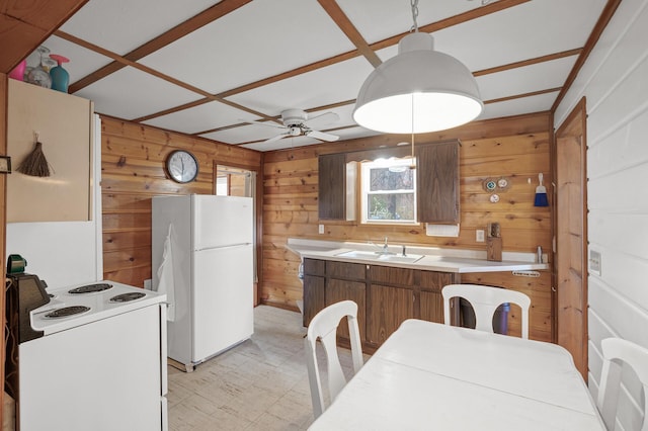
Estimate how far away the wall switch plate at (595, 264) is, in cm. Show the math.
Edges: (595, 250), (595, 274)
Actual span ~ 12.5 cm
Apparent span = 274 - 250 = 24 px
Focal length ~ 310 px
Depth = focal length * actual span / apparent span = 310 * 12.5 / 24 = 161.5 cm
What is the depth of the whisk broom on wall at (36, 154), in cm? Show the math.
Edges: (36, 133), (36, 177)
Actual span ~ 23.4 cm
Apparent span = 177 - 133 = 44 px
Depth = focal length * actual span / apparent span = 310 * 23.4 / 44 = 164.9 cm
